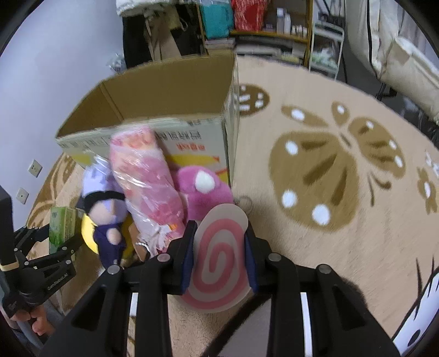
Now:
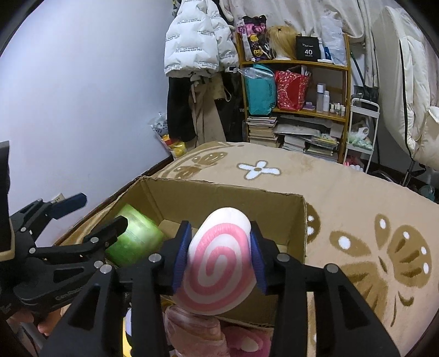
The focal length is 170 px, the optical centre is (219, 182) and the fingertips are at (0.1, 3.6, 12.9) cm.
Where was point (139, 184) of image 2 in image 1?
[98, 88]
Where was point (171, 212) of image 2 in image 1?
[128, 107]
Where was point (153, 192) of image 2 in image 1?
[111, 93]
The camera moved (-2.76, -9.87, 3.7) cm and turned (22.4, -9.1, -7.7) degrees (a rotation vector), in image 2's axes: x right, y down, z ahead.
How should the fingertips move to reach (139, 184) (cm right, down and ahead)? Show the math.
Match in image 1: (98, 88)
Lens distortion: too large to triangulate
Depth ~ 25.5 cm
Right of the camera ~ -13.0 cm
Down from the camera ~ 0.4 cm
Offset = (right, down, depth) - fingertips = (-13.0, 0.4, 25.5) - (0.1, 3.6, 12.9) = (-13.1, -3.2, 12.6) cm
Would the fingertips close on that exact spot? no
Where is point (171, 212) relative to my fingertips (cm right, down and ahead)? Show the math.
Match in image 1: (128, 107)
Lens distortion: too large to triangulate
Depth ~ 29.4 cm
Right of the camera ~ -8.6 cm
Down from the camera ~ 5.4 cm
Offset = (right, down, depth) - fingertips = (-8.6, 5.4, 29.4) - (0.1, 3.6, 12.9) = (-8.7, 1.8, 16.5) cm
Would the fingertips close on that exact spot? no
